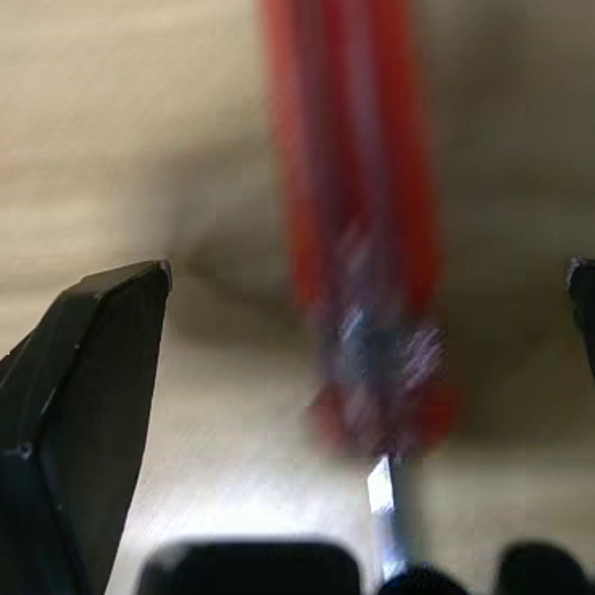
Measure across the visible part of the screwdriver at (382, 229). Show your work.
Actual size ≈ 2.2 cm
Opposite edges: (290, 240), (435, 223)
Size in the image = √((435 - 290)² + (240 - 223)²) = 146 px
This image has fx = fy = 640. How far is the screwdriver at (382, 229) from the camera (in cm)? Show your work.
Distance = focal length × actual size / size in the image = 640 × 2.2 / 146 = 9.6 cm
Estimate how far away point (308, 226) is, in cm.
9.3
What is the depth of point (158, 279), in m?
0.097
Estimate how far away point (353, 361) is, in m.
0.092
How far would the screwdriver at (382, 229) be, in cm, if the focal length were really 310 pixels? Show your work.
Distance = focal length × actual size / size in the image = 310 × 2.2 / 146 = 4.7 cm
